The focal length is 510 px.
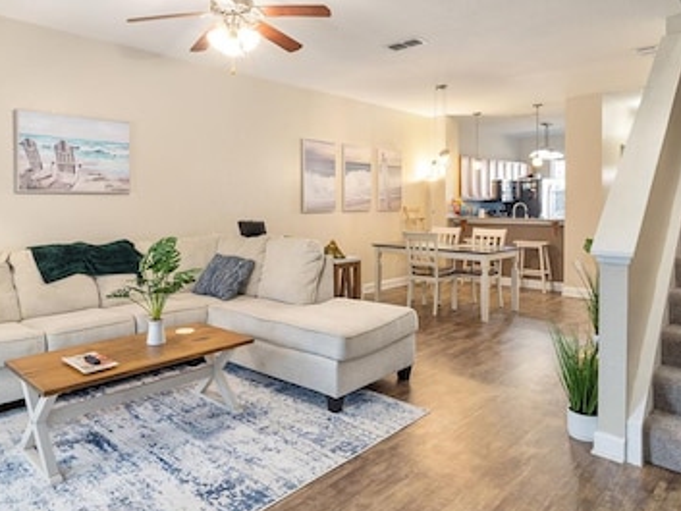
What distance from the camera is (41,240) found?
3762 millimetres

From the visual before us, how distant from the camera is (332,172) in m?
6.48

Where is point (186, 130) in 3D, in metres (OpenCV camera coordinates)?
(-1.53, -1.23, 4.71)

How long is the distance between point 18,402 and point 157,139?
2.48 meters

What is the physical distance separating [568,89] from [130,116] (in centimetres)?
516

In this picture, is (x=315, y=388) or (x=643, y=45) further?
(x=643, y=45)

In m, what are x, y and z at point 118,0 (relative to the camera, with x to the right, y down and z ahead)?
(-1.52, -1.74, 3.16)

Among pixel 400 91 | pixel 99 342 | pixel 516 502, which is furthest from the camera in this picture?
pixel 400 91

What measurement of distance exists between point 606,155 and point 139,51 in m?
5.64

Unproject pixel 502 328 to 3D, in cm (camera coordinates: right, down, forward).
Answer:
(153, 68, 522)

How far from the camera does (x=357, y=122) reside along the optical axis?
6.80 meters

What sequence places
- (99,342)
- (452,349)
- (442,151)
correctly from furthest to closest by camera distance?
(442,151), (452,349), (99,342)

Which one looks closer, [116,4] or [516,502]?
[516,502]

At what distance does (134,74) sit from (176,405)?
2893 millimetres

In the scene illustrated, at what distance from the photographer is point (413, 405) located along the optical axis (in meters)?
3.30

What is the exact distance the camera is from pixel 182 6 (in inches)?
131

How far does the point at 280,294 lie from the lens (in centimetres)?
389

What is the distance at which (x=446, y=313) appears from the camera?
5.88m

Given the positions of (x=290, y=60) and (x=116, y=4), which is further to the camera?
(x=290, y=60)

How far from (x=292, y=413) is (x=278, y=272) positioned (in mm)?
1201

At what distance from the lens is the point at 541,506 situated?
231 centimetres

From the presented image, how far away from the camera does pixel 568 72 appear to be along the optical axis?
5.54m

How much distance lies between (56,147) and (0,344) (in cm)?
172
